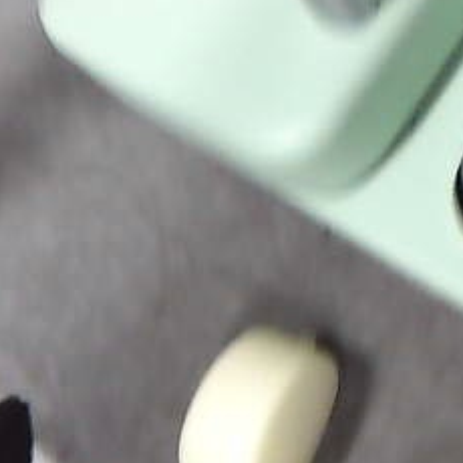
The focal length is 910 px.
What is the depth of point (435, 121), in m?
0.297
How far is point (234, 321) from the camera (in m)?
0.367
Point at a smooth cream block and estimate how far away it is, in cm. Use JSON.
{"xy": [256, 419], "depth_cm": 30.2}
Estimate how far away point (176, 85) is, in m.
0.308
